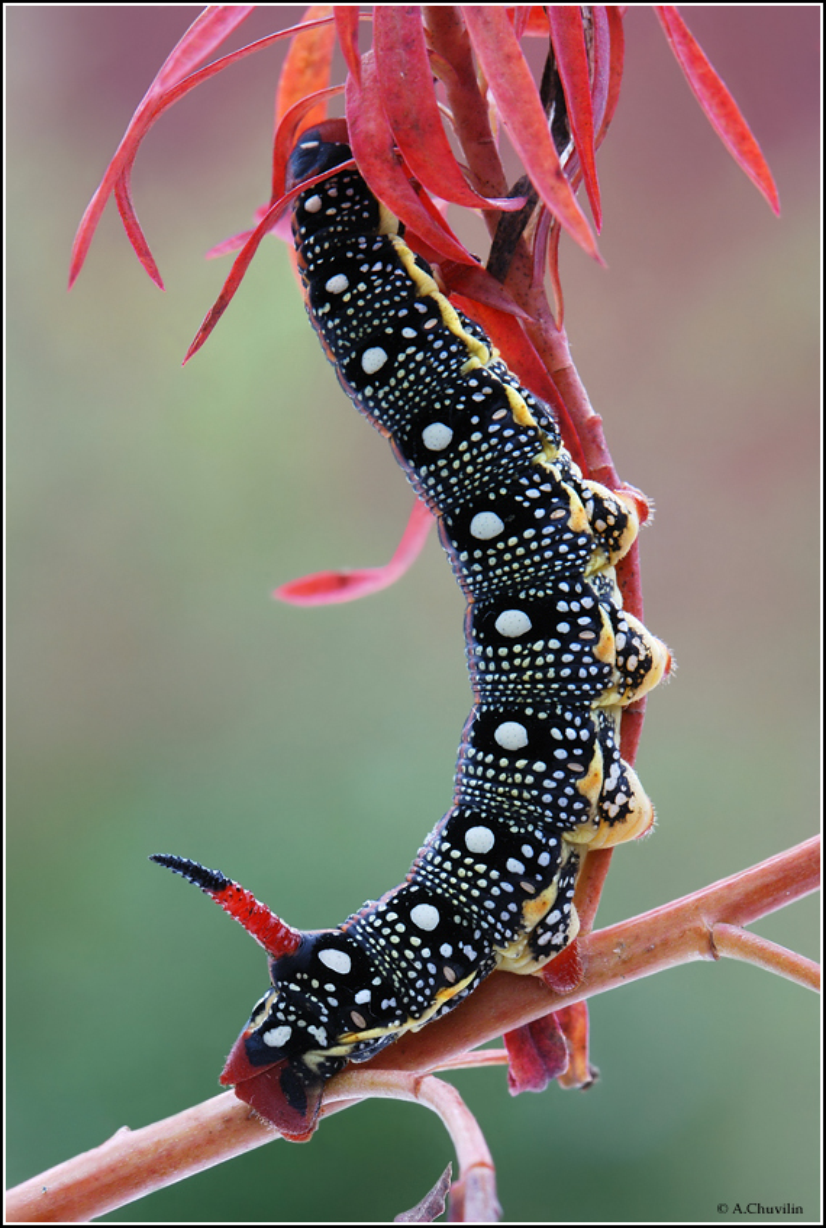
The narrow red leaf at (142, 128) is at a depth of 91 millimetres.
